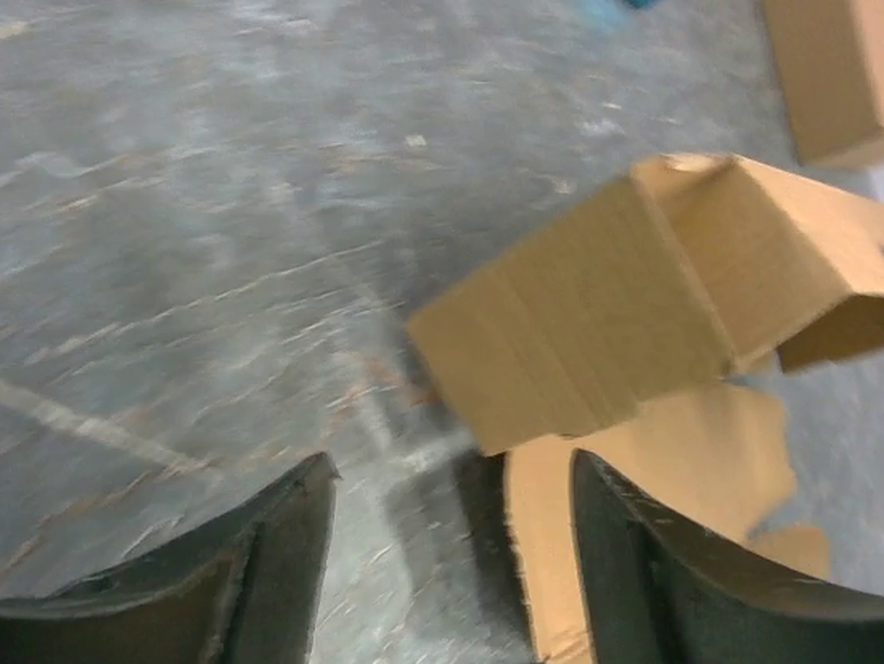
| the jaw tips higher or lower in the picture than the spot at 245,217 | Lower. |
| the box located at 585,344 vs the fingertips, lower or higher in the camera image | Higher. |
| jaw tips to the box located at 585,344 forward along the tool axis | 3.3 cm. |
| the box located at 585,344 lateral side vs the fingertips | Right. |
